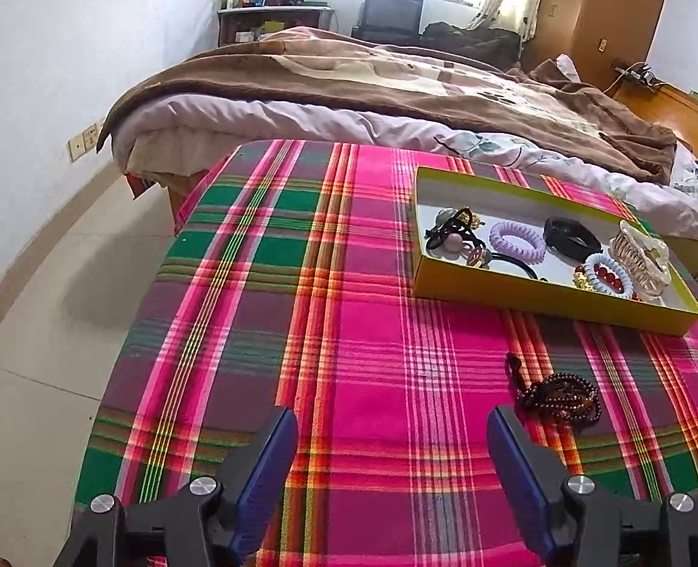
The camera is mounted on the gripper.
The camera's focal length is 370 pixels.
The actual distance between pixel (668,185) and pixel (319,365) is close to 1.23 m.
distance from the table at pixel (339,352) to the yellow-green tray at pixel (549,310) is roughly 0.16 m
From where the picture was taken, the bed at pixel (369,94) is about 0.79 m away.
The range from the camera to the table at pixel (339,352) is 0.21 m.
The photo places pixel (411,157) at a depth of 0.43 m.
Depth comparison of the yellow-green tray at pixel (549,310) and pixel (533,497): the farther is the yellow-green tray at pixel (549,310).
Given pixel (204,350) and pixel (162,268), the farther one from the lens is pixel (162,268).
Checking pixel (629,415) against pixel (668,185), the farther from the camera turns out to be pixel (668,185).
